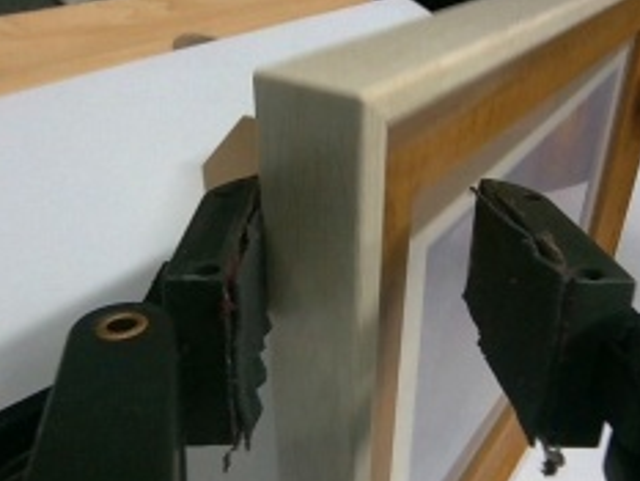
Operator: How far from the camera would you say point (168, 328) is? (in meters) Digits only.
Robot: 0.070
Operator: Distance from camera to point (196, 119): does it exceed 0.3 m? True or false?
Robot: true
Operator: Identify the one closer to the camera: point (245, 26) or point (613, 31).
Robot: point (613, 31)
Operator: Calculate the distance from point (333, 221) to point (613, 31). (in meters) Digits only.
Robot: 0.153
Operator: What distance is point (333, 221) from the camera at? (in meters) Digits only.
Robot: 0.084
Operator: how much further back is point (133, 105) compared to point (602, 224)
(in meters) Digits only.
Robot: 0.089
